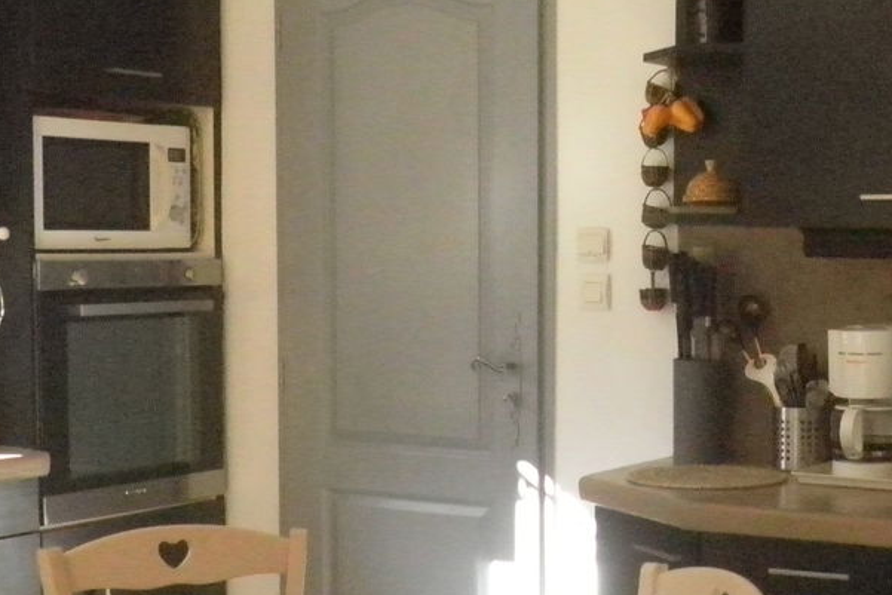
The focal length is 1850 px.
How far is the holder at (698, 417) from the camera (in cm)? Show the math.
Edges: (702, 358), (702, 465)
Physical size ≈ 23.0 cm
Apparent size = 465 - 358 = 107 px
Distance = focal length · physical size / apparent size = 1850 · 23.0 / 107 = 397.7 cm
